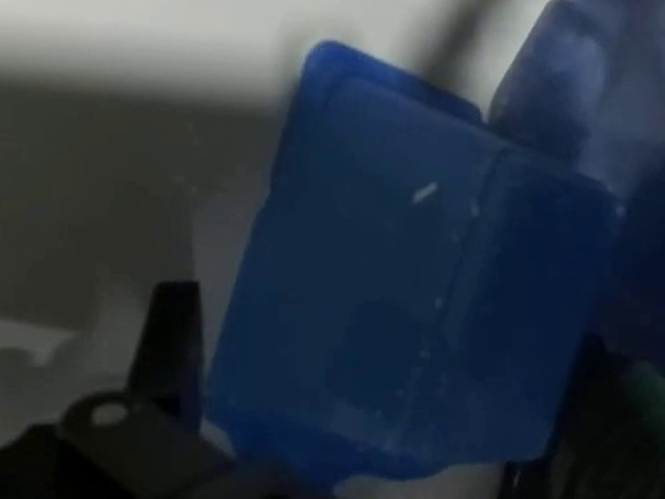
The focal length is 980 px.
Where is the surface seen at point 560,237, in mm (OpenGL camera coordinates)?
(41, 2, -178)

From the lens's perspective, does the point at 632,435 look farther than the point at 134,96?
Yes

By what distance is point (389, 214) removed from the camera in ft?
0.560

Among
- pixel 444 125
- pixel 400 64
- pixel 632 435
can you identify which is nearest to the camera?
pixel 444 125

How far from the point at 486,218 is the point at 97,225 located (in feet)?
0.213

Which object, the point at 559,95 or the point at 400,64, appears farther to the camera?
the point at 559,95

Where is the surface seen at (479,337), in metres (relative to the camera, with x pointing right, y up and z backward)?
(0.025, -0.015, -0.170)

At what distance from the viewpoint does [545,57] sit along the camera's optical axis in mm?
228

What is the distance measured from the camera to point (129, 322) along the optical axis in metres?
0.167

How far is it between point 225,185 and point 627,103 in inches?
3.88

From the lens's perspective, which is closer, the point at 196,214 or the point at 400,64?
the point at 196,214

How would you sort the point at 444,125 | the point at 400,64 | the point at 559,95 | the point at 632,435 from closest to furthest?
the point at 444,125 < the point at 400,64 < the point at 559,95 < the point at 632,435

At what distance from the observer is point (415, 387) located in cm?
16.7

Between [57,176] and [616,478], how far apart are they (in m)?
0.219

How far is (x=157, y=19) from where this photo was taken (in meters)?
0.154

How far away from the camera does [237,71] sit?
17.0cm

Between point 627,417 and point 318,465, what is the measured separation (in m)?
0.157

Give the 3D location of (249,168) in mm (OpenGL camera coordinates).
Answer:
(-15, 15, -178)

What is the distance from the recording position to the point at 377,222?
0.171 metres

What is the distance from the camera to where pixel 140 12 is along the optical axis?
0.497ft

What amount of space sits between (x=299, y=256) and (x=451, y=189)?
1.17 inches

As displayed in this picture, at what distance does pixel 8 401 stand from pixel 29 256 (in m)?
0.024

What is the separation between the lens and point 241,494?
9.4 centimetres
